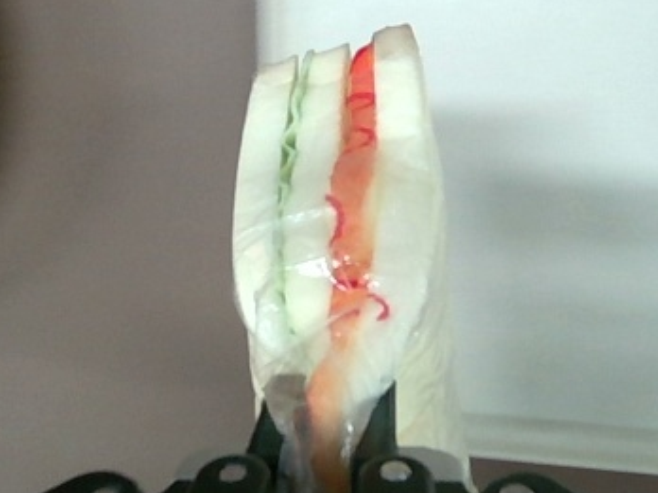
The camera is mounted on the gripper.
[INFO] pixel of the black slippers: not found
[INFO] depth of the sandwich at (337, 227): 0.148 metres
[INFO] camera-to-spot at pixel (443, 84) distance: 0.335 metres
